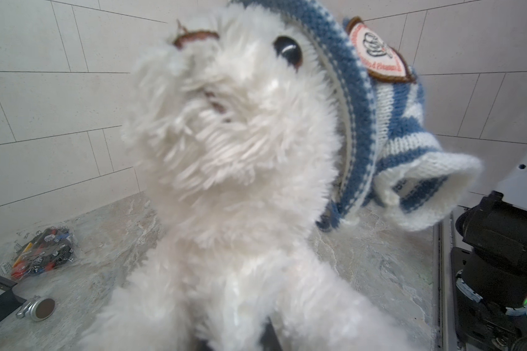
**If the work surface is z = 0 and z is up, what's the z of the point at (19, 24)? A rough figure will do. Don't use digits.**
forty-one centimetres

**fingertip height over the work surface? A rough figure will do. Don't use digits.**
twenty-one centimetres

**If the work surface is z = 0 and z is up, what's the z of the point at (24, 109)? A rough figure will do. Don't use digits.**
twenty-six centimetres

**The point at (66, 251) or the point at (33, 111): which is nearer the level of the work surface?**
the point at (66, 251)

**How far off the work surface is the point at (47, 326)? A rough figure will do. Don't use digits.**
zero centimetres

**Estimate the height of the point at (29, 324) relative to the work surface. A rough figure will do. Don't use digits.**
zero centimetres

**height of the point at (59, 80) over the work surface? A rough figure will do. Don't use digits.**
thirty-one centimetres

